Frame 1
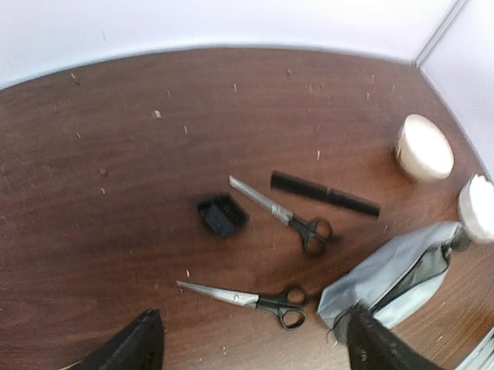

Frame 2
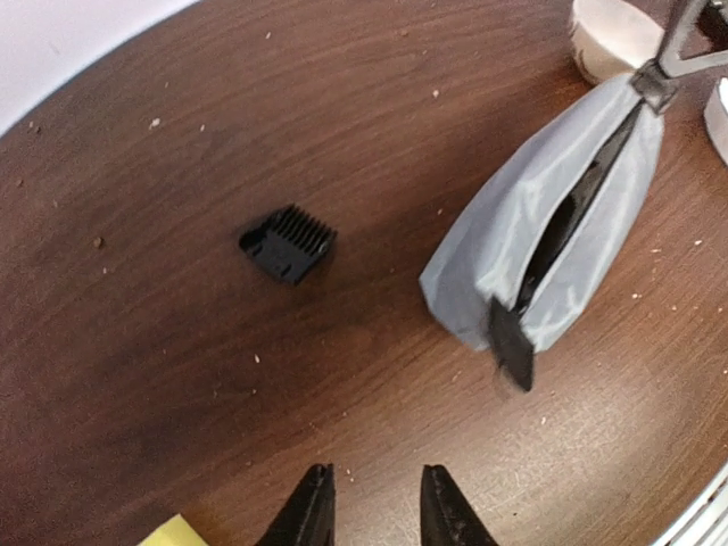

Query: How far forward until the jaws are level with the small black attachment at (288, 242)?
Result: 7.0 in
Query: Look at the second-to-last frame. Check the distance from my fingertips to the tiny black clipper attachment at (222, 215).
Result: 8.5 in
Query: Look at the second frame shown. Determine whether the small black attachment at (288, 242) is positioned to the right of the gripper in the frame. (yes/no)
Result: No
